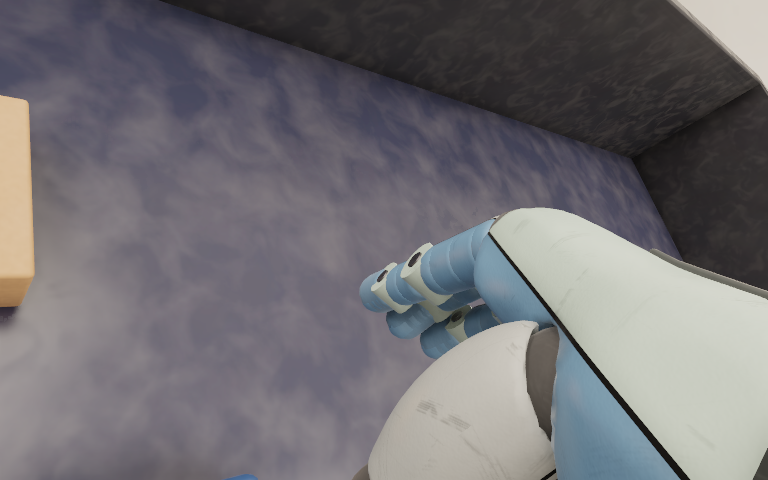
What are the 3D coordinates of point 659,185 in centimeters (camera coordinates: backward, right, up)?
(-113.9, 59.4, 11.7)

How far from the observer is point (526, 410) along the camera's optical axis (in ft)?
0.24

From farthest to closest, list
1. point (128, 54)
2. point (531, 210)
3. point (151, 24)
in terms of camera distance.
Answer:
point (151, 24) → point (128, 54) → point (531, 210)

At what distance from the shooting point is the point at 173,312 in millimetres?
372

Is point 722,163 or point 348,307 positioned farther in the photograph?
point 722,163

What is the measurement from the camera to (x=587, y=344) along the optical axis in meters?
0.07

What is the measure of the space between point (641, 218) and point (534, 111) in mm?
361

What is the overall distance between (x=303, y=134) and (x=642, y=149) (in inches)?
35.26

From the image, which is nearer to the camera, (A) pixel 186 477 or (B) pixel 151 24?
(A) pixel 186 477

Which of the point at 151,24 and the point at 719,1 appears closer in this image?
the point at 151,24

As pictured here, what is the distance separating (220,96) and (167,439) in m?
0.30

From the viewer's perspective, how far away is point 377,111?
0.64 metres

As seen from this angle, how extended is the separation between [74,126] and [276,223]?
16.8 centimetres

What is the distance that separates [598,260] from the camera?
0.08 m

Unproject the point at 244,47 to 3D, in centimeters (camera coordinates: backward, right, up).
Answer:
(-54.2, -14.3, 19.8)

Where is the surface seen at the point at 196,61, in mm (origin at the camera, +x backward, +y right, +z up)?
(-492, -175, 166)

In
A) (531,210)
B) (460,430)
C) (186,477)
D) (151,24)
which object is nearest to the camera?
(460,430)

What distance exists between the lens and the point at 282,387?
1.309 ft

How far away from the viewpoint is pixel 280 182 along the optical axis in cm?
49.1

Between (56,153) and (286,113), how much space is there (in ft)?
0.73

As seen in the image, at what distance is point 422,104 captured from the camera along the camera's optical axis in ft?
2.35

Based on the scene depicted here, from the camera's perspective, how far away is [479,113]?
0.81 metres

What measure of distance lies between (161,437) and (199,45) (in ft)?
1.17
